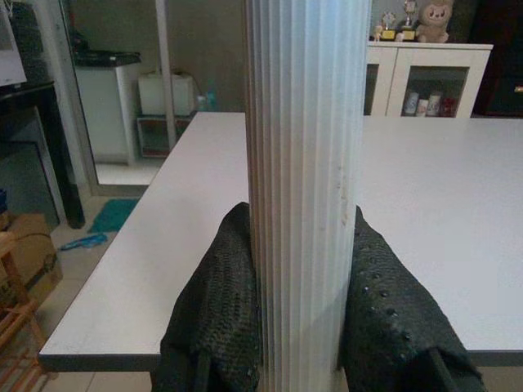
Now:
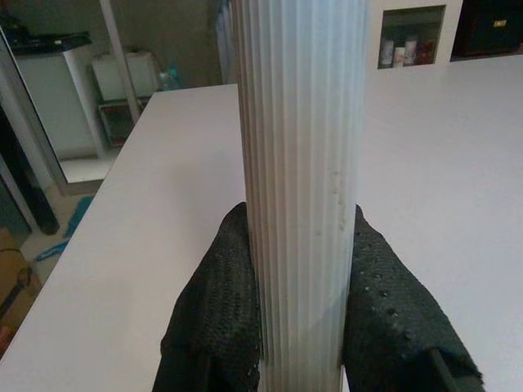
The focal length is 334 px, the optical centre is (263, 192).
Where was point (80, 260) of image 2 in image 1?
[140, 226]
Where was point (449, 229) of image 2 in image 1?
[433, 244]
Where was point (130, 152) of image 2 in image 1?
[178, 156]
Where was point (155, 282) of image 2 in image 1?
[198, 248]
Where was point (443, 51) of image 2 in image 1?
[464, 107]
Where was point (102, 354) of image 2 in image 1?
[159, 287]
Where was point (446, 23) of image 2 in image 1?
[469, 83]
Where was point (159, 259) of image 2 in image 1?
[201, 234]
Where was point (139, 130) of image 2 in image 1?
[185, 140]
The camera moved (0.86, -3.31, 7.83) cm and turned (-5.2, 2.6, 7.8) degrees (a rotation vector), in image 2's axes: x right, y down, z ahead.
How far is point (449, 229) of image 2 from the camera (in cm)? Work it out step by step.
Same point in image 1: (433, 244)
Lens distortion: small
With the camera's turn undone = (433, 244) rotated by (5.2, -2.6, -7.8) degrees = (417, 191)
Shift in y = 191 − 229 = -38 px
Pixels from centre = 191 − 192 = -1 px
Depth = (focal length × move down − pixels from centre × move ahead) ÷ shift = (334 × (-3.31) − (-1) × 7.83) ÷ (-38) = (-1105.54 − (-7.83)) ÷ (-38) = -1097.71 ÷ (-38) = 28.9 cm
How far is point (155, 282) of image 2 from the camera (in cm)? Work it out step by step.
Same point in image 1: (198, 248)
Lens distortion: small
With the camera's turn undone = (198, 248) rotated by (5.2, -2.6, -7.8) degrees = (189, 227)
Shift in y = 227 − 282 = -55 px
Pixels from centre = 227 − 192 = 35 px
Depth = (focal length × move down − pixels from centre × move ahead) ÷ shift = (334 × (-3.31) − 35 × 7.83) ÷ (-55) = (-1105.54 − 274.05) ÷ (-55) = -1379.59 ÷ (-55) = 25.1 cm
